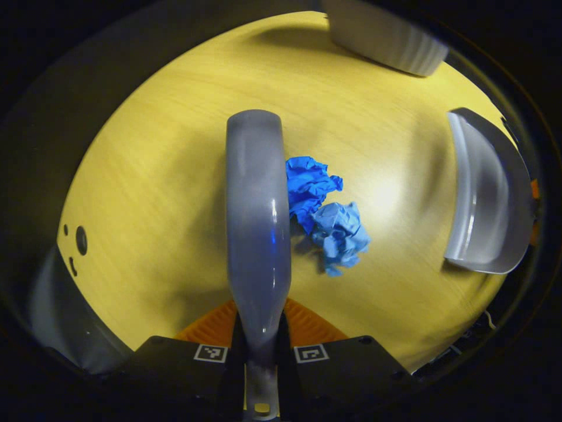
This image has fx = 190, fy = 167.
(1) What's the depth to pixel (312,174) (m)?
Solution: 0.120 m
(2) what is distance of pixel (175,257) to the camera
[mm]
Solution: 149 mm
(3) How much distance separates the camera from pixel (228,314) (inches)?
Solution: 3.8 in
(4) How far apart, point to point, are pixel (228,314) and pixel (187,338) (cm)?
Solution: 3.3 cm
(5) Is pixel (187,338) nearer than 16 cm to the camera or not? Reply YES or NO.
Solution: YES
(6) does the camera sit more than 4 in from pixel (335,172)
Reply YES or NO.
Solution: YES
